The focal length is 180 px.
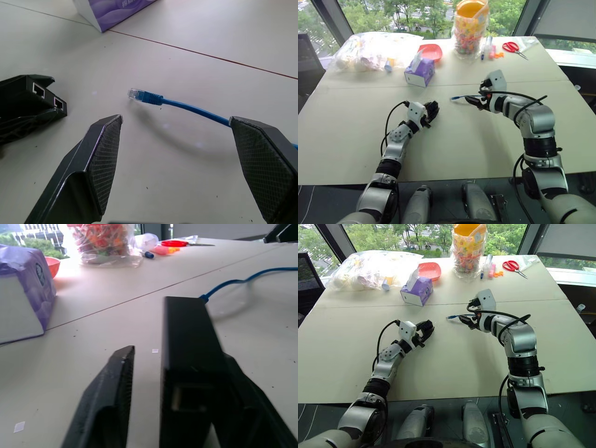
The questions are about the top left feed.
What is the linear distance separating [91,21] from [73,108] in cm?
17.0

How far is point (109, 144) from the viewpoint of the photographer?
79 mm

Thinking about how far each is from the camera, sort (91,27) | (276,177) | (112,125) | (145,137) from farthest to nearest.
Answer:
(91,27)
(145,137)
(112,125)
(276,177)

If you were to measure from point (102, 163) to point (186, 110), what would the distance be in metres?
0.121

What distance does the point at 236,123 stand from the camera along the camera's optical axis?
0.310ft

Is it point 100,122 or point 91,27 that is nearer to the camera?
point 100,122

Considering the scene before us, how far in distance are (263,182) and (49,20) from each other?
0.409 metres

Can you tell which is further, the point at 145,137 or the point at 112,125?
the point at 145,137

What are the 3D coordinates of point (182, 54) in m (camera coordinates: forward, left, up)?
(0.222, -0.043, 0.069)

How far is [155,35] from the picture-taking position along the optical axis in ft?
0.845

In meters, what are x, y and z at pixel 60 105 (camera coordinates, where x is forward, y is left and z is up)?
(0.201, 0.095, 0.007)

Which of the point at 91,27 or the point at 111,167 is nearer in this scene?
the point at 111,167

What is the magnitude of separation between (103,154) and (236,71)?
6.89 inches

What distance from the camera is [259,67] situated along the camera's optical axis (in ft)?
0.624

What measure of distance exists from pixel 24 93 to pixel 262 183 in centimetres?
18.8

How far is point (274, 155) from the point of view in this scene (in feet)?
0.207

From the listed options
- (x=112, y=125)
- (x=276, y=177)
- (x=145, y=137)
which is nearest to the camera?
(x=276, y=177)

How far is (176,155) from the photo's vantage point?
0.152m

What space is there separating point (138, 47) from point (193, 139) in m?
0.153

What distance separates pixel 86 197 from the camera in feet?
0.204

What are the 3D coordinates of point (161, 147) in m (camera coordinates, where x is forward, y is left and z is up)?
(0.159, -0.013, -0.031)

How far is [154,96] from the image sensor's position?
178mm

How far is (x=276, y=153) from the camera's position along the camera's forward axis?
0.206ft
